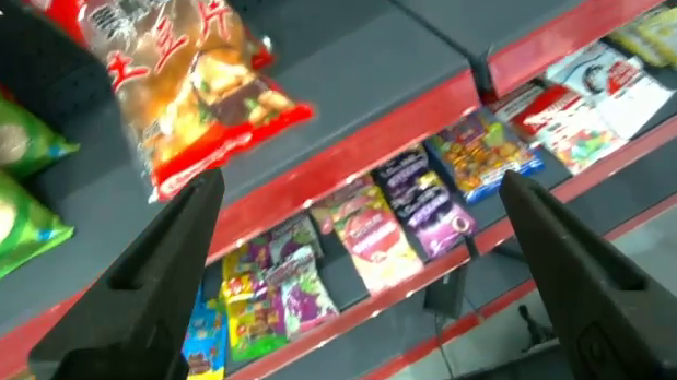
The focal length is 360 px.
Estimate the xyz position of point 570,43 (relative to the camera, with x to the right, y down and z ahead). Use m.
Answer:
(0.222, -0.141, 0.346)

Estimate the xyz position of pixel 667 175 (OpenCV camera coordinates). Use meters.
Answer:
(0.938, -0.042, 1.025)

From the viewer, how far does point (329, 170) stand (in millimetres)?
344

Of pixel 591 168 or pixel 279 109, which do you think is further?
pixel 591 168

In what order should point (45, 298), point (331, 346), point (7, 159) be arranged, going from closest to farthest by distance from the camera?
point (45, 298) → point (7, 159) → point (331, 346)

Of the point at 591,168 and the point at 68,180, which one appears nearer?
the point at 68,180

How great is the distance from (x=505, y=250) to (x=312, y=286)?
2.091ft

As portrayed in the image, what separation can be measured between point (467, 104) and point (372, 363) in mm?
850

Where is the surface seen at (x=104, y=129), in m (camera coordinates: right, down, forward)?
(-0.310, -0.080, 0.476)

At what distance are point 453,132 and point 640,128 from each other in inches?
13.66

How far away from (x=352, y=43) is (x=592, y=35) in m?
0.237

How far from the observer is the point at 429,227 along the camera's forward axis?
690mm

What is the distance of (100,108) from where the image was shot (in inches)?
19.86

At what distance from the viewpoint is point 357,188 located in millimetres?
768

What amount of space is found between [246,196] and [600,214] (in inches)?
42.79

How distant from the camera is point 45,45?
0.466 metres

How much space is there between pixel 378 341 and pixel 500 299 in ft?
1.169

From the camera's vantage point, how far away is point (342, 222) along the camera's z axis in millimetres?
720

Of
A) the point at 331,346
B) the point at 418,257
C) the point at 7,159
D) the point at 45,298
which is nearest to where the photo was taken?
the point at 45,298

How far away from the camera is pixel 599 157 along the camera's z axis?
685mm

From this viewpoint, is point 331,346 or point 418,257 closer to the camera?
point 418,257

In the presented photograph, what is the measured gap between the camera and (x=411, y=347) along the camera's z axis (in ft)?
3.222

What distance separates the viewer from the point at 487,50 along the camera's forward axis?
0.340m
